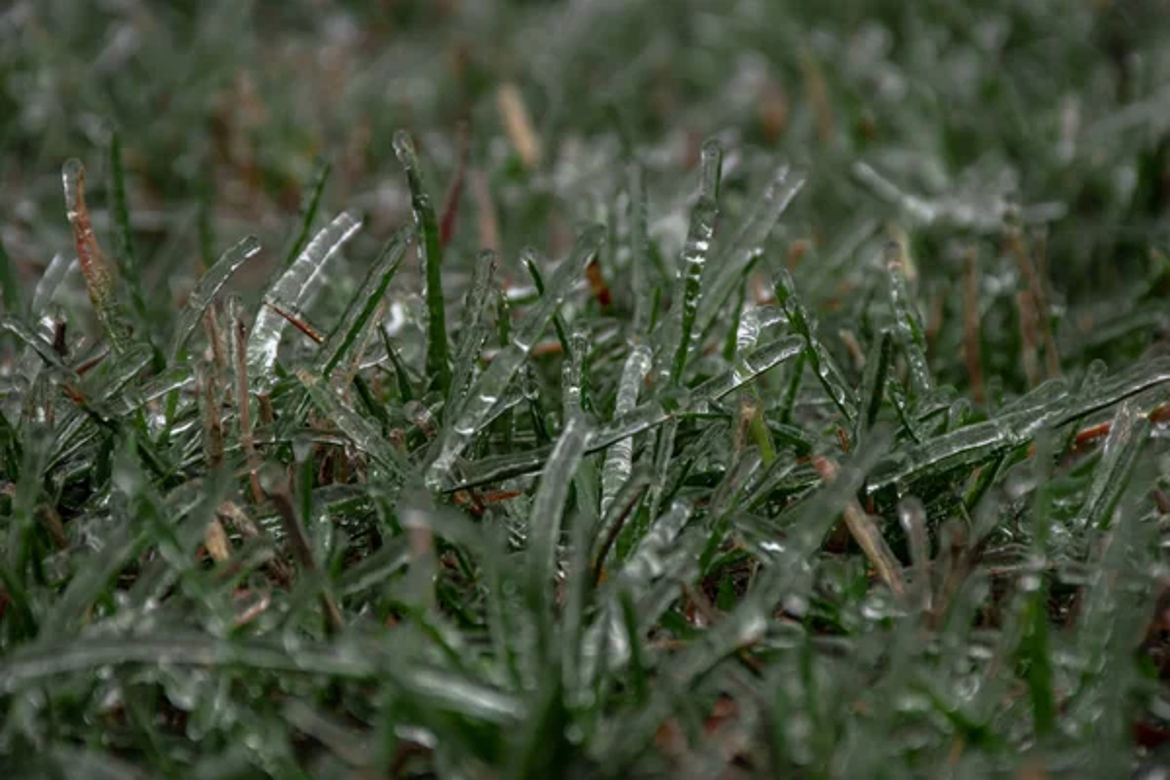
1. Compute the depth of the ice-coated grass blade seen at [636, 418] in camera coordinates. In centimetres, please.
30.1 cm.
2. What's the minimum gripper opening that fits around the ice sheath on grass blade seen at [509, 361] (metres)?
0.004 m.
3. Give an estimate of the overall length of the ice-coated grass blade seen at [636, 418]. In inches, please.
2.3 in.
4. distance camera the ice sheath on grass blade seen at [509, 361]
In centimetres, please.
30.0 cm.
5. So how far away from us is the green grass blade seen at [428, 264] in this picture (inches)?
12.6 in.
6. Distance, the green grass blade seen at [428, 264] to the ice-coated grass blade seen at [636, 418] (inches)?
1.8 in.
